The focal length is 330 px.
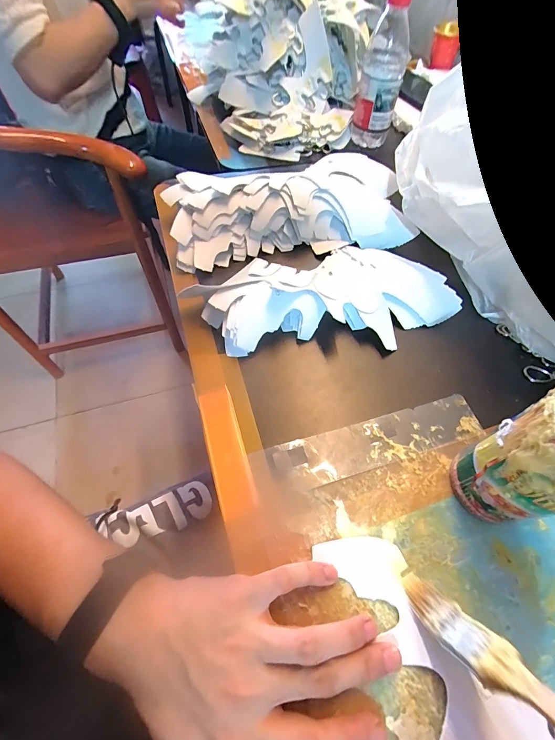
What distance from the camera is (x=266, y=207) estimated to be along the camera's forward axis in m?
0.400

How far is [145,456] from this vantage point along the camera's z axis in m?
1.036

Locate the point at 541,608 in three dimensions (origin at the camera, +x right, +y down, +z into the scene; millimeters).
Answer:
(190, 172, 219)

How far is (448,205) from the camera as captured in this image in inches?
12.51

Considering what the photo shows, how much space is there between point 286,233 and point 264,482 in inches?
11.89

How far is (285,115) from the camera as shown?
550 millimetres

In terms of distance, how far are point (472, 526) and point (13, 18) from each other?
95.0cm

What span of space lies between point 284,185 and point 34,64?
1.958ft

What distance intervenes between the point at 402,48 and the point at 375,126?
0.091 metres

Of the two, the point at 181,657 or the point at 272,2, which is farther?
the point at 272,2

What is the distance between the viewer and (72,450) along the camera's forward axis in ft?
3.461

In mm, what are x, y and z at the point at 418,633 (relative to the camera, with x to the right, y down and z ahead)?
(94, 177, 207)

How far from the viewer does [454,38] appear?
0.733 meters

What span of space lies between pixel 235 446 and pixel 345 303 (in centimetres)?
17.9

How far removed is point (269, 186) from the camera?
40.1 centimetres

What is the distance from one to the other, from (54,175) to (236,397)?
839 mm

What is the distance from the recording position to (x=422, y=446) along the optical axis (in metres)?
0.285

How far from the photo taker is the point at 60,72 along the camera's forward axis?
2.198ft

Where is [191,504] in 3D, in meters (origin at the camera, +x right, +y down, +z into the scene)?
(-0.119, 0.189, 0.459)

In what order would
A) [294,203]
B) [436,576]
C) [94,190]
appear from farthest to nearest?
[94,190] > [294,203] > [436,576]

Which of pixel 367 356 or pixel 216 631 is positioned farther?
pixel 367 356

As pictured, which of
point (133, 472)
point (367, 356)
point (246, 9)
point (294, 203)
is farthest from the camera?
point (133, 472)

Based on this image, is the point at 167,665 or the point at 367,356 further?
the point at 367,356
